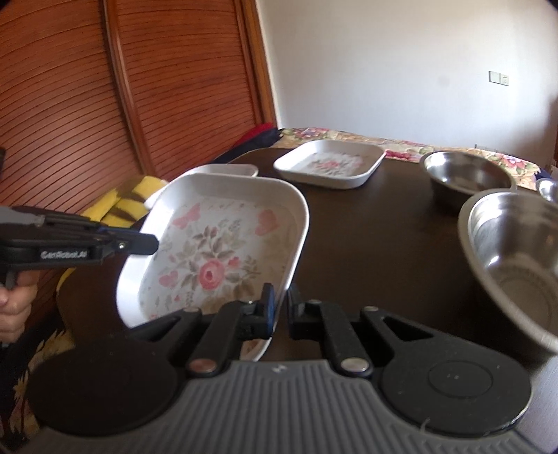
<question>Depth to the spot at pixel x=455, y=66, please. Use mm. A rough figure will do. Write numbers in words.</question>
<answer>One thousand two hundred fifty-seven millimetres.</answer>
<question>Between the spot at pixel x=171, y=200 and the spot at pixel x=126, y=104, which is at greater depth?</question>
<answer>The spot at pixel x=126, y=104.</answer>
<question>What depth does the camera see the spot at pixel x=294, y=70 at? Use mm. A rough figure will do. Write numbers in words.</question>
<answer>One thousand nine hundred thirty-seven millimetres.</answer>
<question>What's the distance from my viewpoint to the spot at pixel x=396, y=279? Use mm. A rough figure will do. Write numbers in words.</question>
<answer>One hundred eighty-nine millimetres.</answer>
<question>Give me the range from the camera to the spot at pixel x=111, y=295. Use mm. A rough figure will do. Write numbers in words.</question>
<answer>Two hundred nineteen millimetres.</answer>
<question>Say whether the spot at pixel x=329, y=136 is located less than 2000 millimetres from the camera that shot this. Yes or no?</question>
<answer>Yes.</answer>
<question>Tell me the distance between the spot at pixel x=329, y=136 and the spot at pixel x=111, y=295. Use mm. A rough figure will do. Write numbers in words.</question>
<answer>One thousand three hundred fifteen millimetres.</answer>
